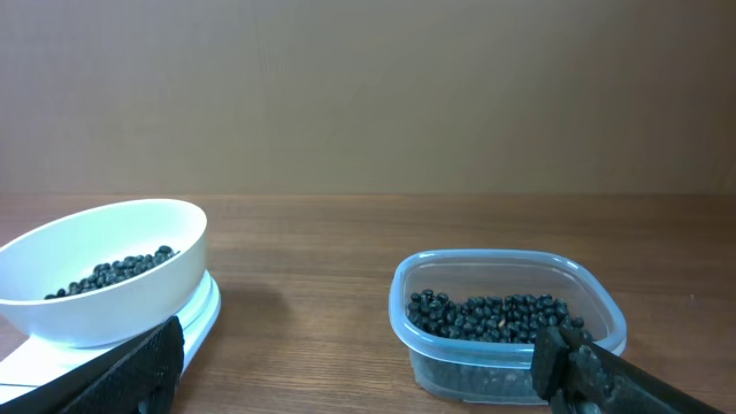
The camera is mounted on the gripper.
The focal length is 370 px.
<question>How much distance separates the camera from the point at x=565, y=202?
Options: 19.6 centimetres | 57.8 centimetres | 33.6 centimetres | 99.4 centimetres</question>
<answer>57.8 centimetres</answer>
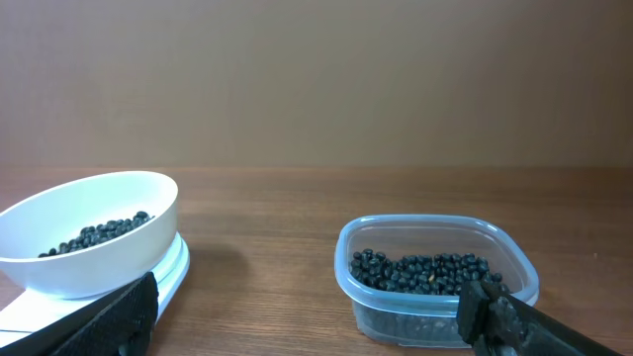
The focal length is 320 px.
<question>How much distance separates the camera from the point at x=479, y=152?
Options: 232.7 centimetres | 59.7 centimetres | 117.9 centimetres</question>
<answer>59.7 centimetres</answer>
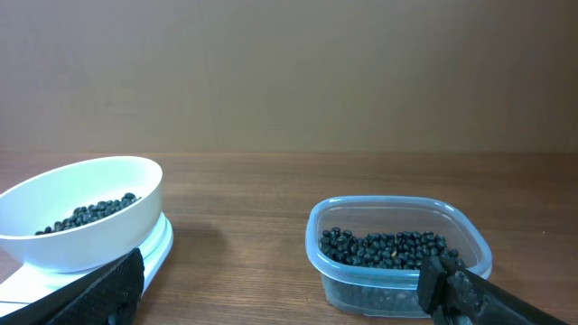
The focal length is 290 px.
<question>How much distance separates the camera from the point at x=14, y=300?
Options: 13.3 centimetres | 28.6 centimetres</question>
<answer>28.6 centimetres</answer>
